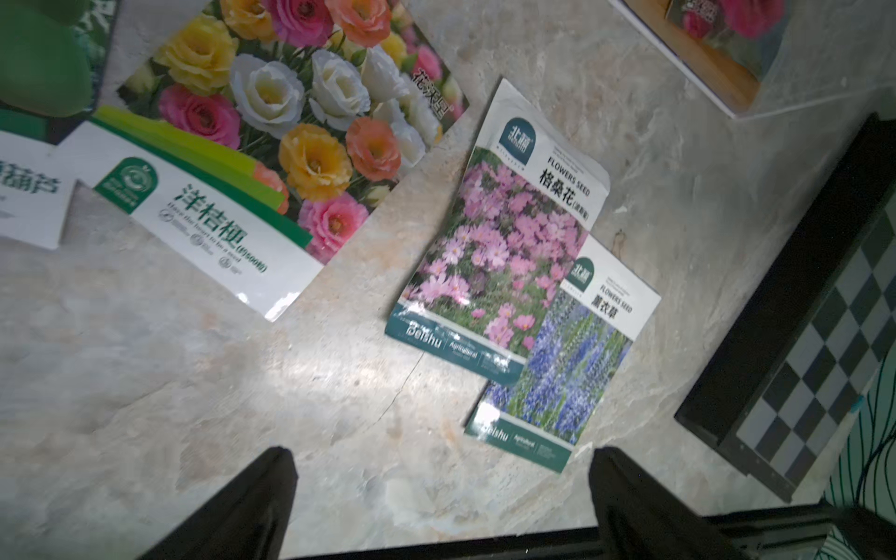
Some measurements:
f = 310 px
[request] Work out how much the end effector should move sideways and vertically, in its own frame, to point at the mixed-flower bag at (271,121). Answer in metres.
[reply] left by 0.090 m; up by 0.085 m
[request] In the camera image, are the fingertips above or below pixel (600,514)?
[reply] above
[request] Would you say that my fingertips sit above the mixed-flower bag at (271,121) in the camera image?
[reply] no
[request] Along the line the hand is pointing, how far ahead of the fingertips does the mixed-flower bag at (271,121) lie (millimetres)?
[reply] 122 mm
